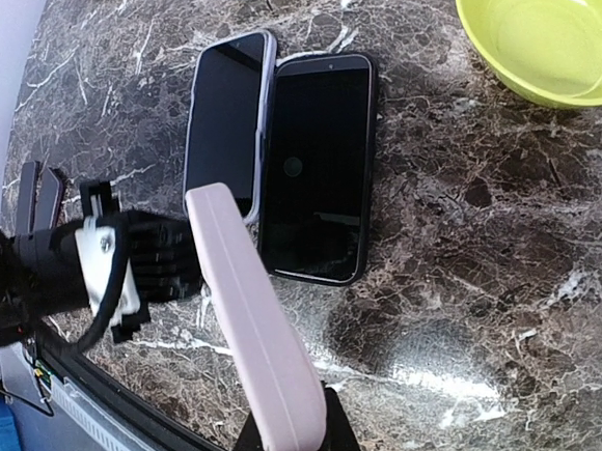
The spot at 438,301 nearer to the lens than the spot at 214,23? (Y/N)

Y

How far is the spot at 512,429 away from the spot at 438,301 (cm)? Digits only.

10.0

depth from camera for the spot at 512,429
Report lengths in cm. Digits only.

17.0

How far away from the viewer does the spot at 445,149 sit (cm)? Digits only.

19.8

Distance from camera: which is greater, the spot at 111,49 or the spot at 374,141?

spot at 111,49

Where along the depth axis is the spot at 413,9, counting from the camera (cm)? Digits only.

20.5

